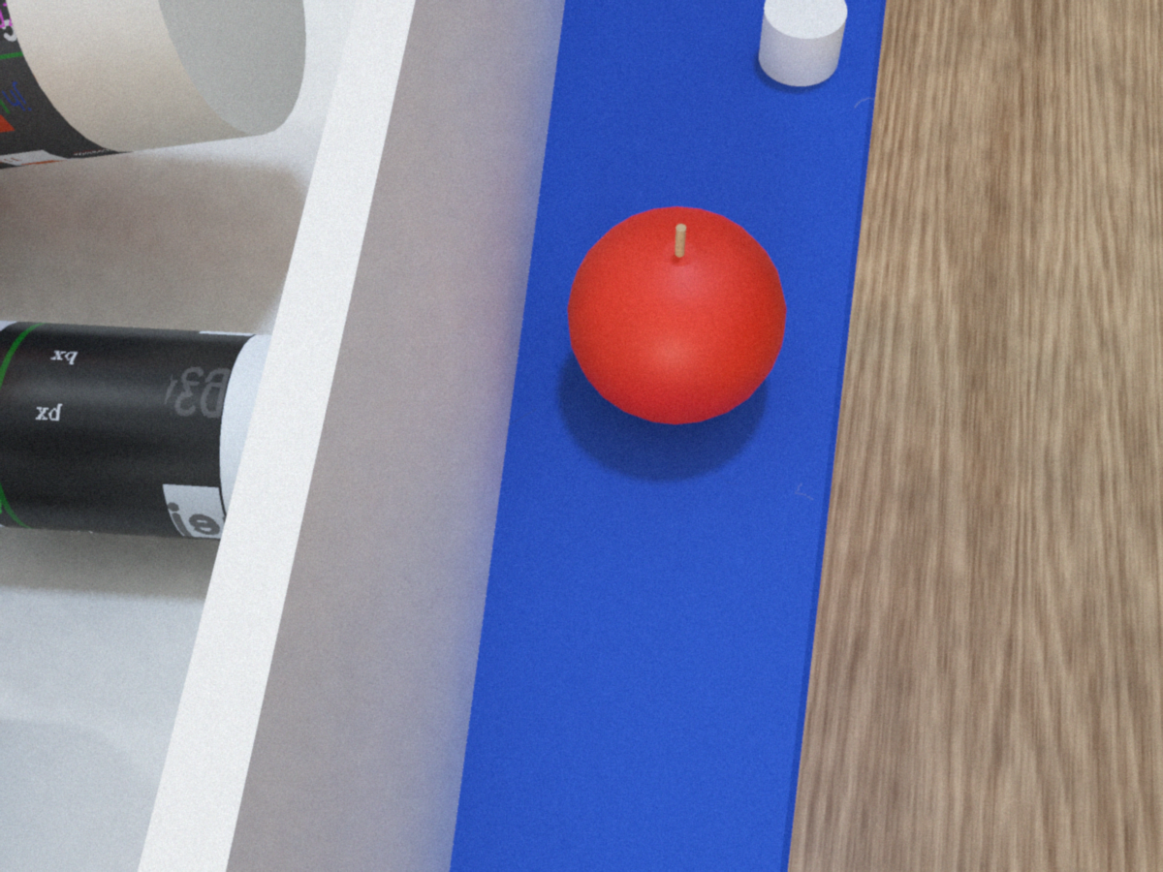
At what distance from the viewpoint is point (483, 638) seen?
34.0 cm

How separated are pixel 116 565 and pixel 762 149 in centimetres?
23.7

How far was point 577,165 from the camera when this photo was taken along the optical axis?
422mm

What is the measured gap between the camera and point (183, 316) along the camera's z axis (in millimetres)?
392

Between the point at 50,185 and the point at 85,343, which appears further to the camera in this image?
the point at 50,185

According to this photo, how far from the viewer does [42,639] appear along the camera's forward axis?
1.115 feet

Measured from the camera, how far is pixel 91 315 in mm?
394

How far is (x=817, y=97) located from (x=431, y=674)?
25.7 centimetres

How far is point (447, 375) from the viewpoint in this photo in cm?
26.8

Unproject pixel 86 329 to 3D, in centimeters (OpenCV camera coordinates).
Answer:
(-12.7, -2.7, 33.1)

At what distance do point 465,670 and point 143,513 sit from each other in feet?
0.29

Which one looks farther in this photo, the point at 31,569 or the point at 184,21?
the point at 31,569

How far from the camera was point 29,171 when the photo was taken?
0.42 meters

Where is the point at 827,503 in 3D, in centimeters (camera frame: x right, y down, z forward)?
(6.8, 1.9, 35.8)

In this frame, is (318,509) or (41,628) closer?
(318,509)

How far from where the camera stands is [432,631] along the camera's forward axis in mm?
268
